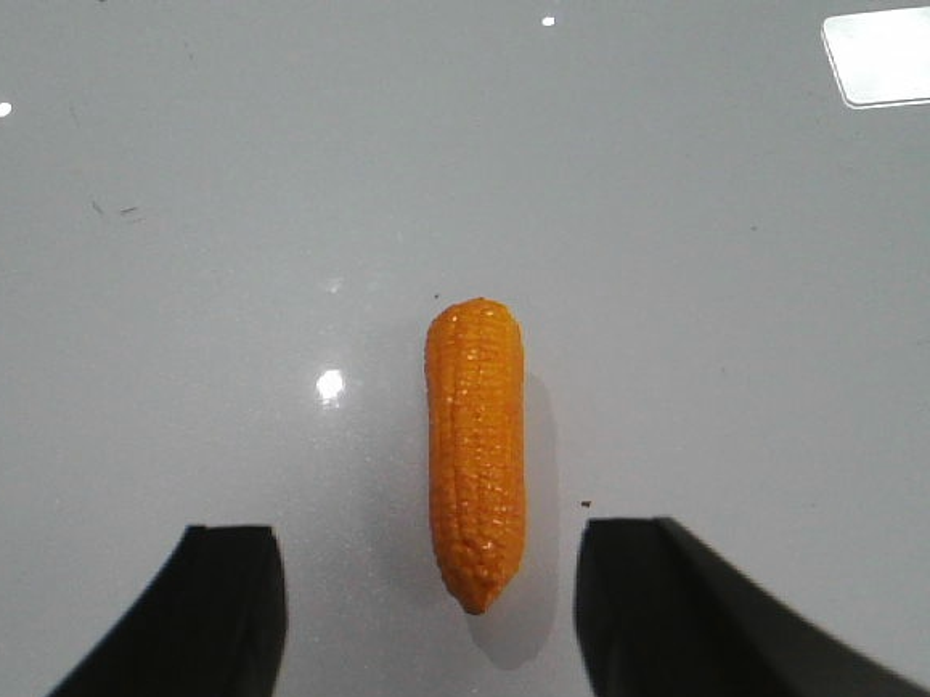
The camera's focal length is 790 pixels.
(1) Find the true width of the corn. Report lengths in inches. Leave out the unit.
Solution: 1.5
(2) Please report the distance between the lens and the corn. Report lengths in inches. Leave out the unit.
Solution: 13.3
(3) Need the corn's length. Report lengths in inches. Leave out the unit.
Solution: 5.3
